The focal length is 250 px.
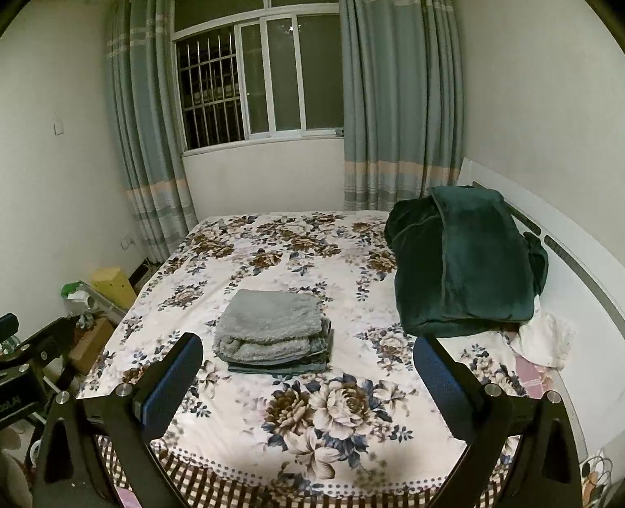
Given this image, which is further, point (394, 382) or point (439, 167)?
point (439, 167)

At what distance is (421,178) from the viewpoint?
64.79 inches

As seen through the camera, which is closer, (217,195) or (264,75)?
(264,75)

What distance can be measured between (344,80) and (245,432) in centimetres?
183.0

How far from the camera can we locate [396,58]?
48.04 inches

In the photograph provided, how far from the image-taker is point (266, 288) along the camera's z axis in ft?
3.50

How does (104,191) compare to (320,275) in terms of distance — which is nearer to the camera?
(320,275)

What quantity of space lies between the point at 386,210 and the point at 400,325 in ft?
3.77

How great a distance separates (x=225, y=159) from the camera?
1786 mm

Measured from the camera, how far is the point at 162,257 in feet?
6.82

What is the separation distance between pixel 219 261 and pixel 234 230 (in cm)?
33.4

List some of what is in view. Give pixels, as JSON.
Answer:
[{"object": "white headboard", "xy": [577, 279]}]

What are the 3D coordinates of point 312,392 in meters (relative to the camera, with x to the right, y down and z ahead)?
(0.000, 0.405, 0.664)

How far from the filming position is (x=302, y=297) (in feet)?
2.49

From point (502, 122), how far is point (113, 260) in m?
2.96

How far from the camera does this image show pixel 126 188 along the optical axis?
1.72 m

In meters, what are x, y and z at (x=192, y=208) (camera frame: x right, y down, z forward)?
(-1.012, -0.388, 1.942)

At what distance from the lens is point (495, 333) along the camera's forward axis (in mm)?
753
